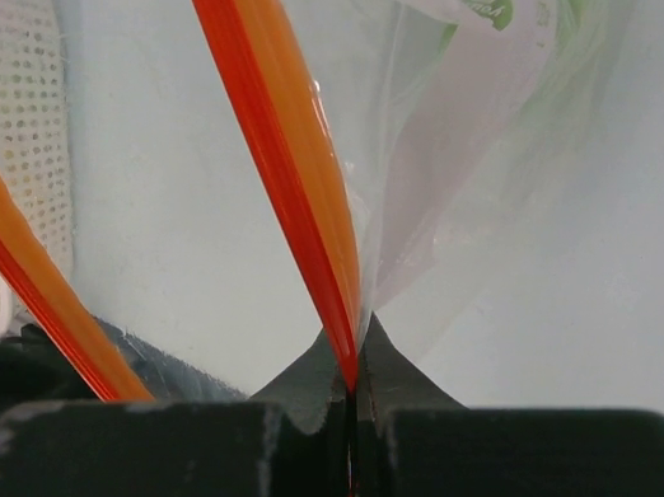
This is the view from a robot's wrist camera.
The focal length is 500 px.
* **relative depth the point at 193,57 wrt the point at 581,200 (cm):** 10.1
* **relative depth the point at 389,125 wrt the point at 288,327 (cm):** -9.4
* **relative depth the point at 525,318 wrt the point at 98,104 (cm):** -12.5
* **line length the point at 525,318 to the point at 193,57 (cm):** 30.3
